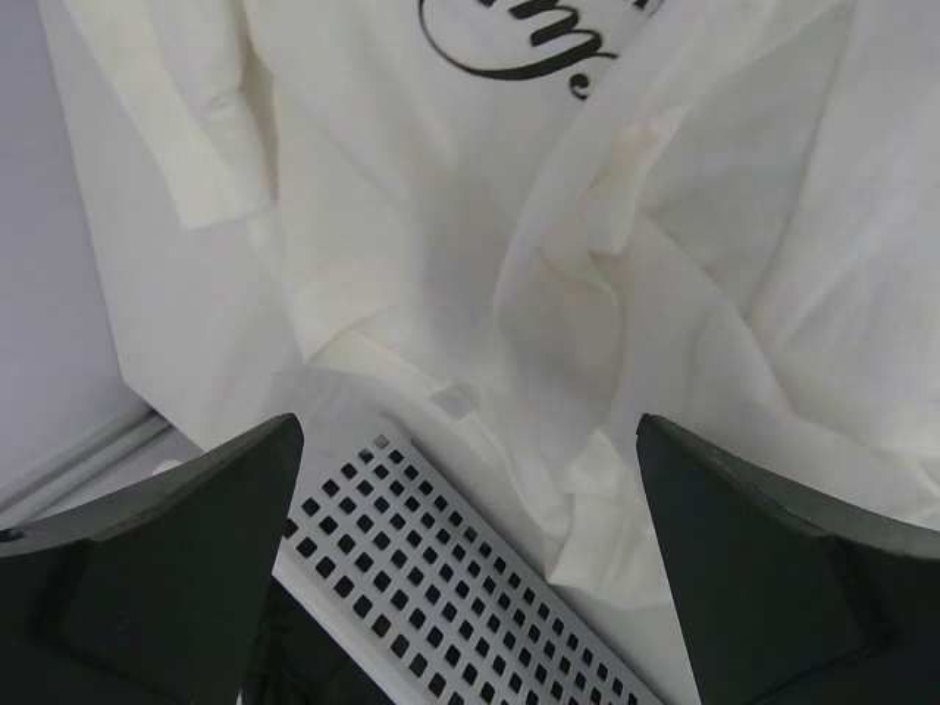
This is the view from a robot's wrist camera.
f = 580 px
What distance along the pointing axis separates the jaws from the white cloth at column 699, row 248?

approx. 50 mm

Ignoring left-right and up-down, how far ahead of the fingers along the gripper's axis is the white basket at column 389, row 558?

approx. 8 mm

How far across, left or right, is the white basket at column 389, row 558 from the jaws?

left 34 mm

Is the white cloth at column 699, row 248 left or right of the robot hand?

right

